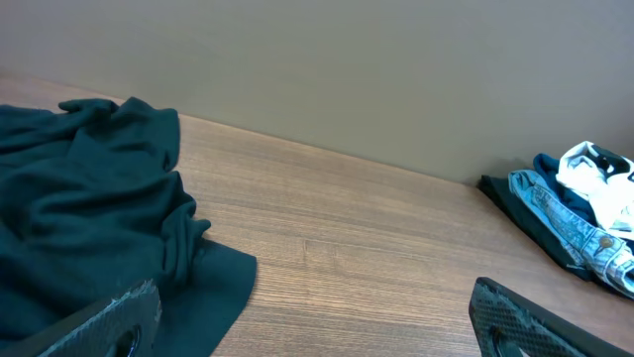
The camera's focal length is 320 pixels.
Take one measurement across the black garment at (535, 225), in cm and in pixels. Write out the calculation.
Actual span ≈ 26.2 cm
Endpoints: (485, 176), (589, 279)
Apparent span = √((589 − 485)² + (279 − 176)²) = 146 px
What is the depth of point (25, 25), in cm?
48.5
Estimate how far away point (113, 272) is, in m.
0.22
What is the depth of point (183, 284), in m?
0.25
